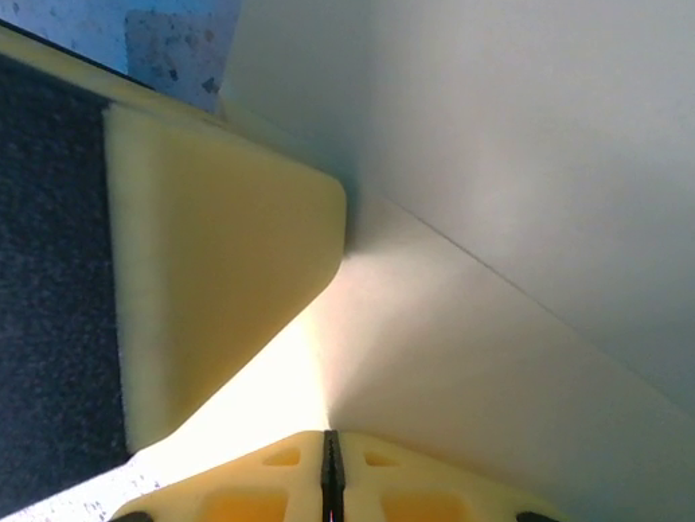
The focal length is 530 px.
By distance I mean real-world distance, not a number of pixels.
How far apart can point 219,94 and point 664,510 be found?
0.286 ft

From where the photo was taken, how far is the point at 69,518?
0.540 feet

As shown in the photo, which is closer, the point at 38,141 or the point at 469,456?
the point at 38,141

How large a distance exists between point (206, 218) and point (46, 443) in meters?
0.03

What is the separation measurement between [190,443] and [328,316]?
55 millimetres

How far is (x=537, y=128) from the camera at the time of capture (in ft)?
0.21

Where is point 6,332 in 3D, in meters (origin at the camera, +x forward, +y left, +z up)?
(0.044, 0.029, -0.006)

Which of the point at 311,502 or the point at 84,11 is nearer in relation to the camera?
the point at 311,502

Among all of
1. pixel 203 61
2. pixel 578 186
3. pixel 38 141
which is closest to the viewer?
pixel 38 141

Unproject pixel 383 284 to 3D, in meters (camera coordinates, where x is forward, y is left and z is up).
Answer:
(0.080, -0.005, -0.004)

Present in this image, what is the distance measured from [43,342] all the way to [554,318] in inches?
2.28

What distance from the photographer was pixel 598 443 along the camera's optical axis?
0.07 meters

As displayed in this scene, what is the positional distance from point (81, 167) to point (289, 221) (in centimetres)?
2.7

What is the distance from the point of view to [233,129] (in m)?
0.09

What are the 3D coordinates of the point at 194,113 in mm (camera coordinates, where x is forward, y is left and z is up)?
(76, 22, 22)

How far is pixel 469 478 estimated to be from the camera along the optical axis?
0.07 meters

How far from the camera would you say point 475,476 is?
0.07 meters

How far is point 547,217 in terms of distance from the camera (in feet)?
0.21

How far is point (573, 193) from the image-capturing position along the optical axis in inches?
2.48

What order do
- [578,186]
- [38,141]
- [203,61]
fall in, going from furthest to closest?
1. [203,61]
2. [578,186]
3. [38,141]

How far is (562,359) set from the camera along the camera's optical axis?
69 millimetres
